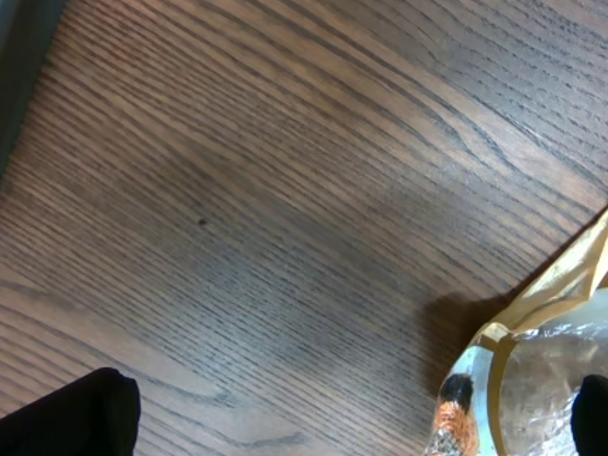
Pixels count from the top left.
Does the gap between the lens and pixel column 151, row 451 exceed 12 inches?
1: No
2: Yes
1
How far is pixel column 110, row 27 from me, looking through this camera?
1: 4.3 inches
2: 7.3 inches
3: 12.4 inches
2
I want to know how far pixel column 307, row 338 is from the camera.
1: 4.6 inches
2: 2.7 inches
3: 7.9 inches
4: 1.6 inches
3
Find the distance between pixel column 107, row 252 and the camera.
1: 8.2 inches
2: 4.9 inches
1
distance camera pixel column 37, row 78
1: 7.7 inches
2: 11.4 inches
1
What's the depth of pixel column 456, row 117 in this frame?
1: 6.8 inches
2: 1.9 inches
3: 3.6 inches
1
